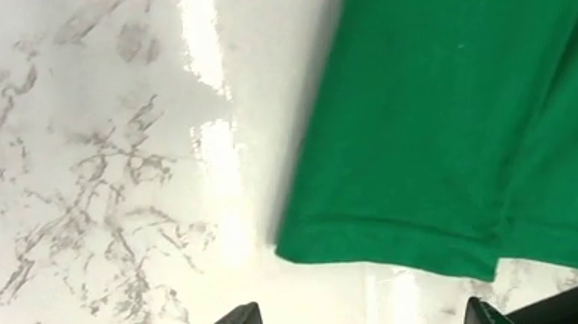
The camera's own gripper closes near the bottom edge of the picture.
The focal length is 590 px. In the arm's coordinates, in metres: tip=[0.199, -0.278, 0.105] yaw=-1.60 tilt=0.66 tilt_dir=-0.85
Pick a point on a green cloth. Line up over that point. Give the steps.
Green cloth: at (514, 24)
Spot straight below the gripper: (240, 202)
Error right in the image ≈ 0.119 m
Error up in the image ≈ 0.060 m
Image right, in the arm's axes = (cos(yaw), sin(yaw)) = (cos(-1.60), sin(-1.60)) = (-0.029, -1.000)
Image up, in the arm's axes = (-sin(yaw), cos(yaw)) = (1.000, -0.029)
Move = error right · image right + error up · image up = 0.119 · (-0.029, -1.000) + 0.060 · (1.000, -0.029) = (0.057, -0.121) m
Goal = tip + move = (0.199, -0.278) + (0.057, -0.121) = (0.256, -0.399) m
Distance to move = √(0.057² + (-0.121)²) = 0.134 m
Lined up already (within 0.02 m)? 0.134 ≥ 0.02, so no
